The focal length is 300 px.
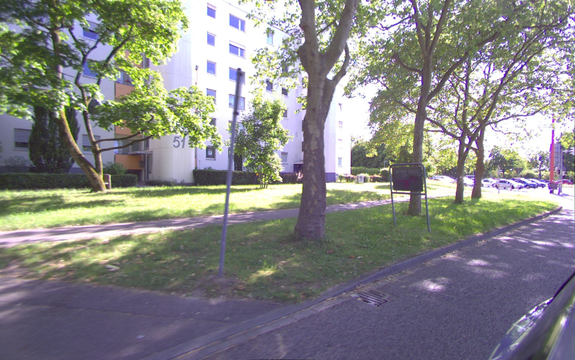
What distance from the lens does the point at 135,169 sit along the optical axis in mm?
25312

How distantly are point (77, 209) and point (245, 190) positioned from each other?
9.61 meters

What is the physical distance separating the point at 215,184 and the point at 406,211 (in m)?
13.3

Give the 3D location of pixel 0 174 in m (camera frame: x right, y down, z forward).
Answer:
(-14.89, -0.09, 15.61)

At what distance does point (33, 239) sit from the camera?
5.73 metres

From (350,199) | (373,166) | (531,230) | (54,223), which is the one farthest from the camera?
(373,166)

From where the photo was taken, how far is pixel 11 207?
913cm

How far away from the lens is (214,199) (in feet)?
43.9

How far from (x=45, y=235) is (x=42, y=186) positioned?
44.8 ft

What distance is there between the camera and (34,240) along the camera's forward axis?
5.66 metres

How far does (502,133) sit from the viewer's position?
25529 millimetres

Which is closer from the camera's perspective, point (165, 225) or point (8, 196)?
point (165, 225)

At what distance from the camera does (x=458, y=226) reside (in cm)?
824

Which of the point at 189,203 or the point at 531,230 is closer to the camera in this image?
the point at 531,230

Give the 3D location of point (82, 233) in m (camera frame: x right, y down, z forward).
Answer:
(-4.38, 1.18, 6.47)

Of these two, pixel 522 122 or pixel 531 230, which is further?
pixel 522 122

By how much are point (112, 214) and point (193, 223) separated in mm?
2695

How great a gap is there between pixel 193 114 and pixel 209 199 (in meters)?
4.67

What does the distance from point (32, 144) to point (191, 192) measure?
10442mm

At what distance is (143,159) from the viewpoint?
25.2 m

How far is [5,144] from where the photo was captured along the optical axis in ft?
62.6

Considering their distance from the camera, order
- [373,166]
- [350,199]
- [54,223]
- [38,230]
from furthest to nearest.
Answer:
[373,166] > [350,199] > [54,223] > [38,230]

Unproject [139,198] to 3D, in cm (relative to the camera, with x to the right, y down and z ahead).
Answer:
(-597, 89, 1234)
